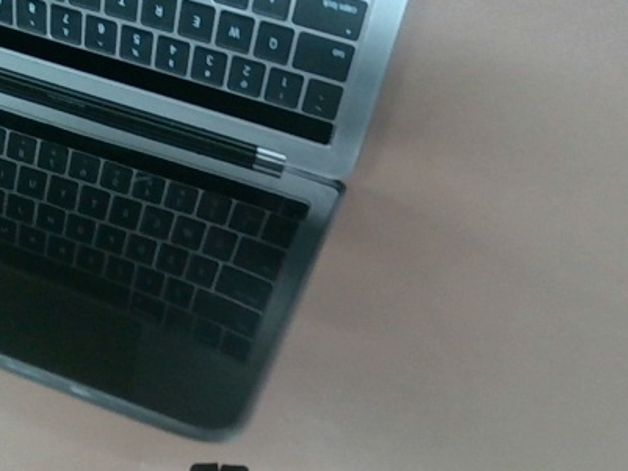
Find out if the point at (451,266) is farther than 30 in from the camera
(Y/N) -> N.
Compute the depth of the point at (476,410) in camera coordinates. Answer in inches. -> 14.1 in.
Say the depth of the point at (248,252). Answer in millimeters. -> 261 mm.
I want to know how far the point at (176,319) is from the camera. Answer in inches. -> 8.8 in.
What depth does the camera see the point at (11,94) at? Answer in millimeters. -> 311 mm.
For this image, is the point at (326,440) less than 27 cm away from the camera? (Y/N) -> N.
